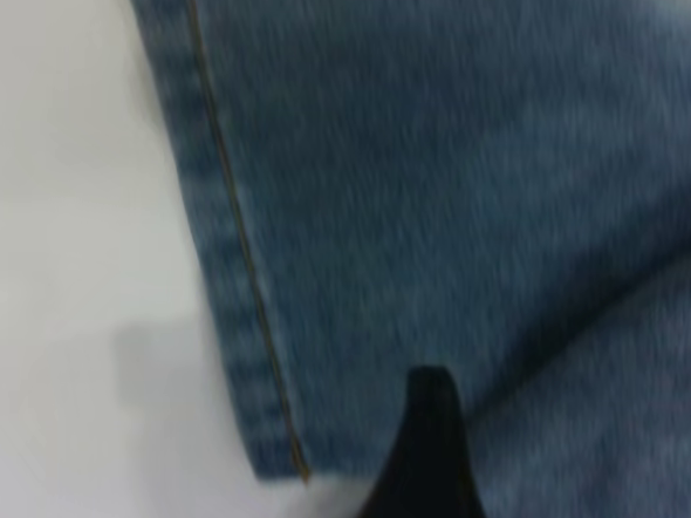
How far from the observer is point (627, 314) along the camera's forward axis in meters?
0.203

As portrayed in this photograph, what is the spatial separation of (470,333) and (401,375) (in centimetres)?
2.3

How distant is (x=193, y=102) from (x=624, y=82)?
4.64 inches

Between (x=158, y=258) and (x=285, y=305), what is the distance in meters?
0.037

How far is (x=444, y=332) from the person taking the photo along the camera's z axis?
7.95 inches

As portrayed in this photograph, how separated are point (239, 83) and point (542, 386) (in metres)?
0.118

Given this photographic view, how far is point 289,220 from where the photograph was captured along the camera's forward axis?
19.5cm

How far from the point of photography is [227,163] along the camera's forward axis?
19.3cm

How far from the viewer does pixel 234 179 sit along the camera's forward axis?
0.194 meters

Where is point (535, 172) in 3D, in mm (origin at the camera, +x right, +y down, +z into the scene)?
(53, -24, 199)

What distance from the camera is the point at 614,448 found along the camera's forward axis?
20.2 cm

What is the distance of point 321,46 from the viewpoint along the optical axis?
0.190 metres

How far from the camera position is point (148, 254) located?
0.647 feet

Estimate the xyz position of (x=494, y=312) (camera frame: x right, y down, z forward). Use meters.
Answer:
(0.042, 0.015, 0.202)

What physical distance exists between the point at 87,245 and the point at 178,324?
0.032 m

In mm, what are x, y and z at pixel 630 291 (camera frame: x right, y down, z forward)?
(82, 9, 207)

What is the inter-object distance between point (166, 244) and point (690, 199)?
148 mm

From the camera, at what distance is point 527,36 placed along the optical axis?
195 millimetres
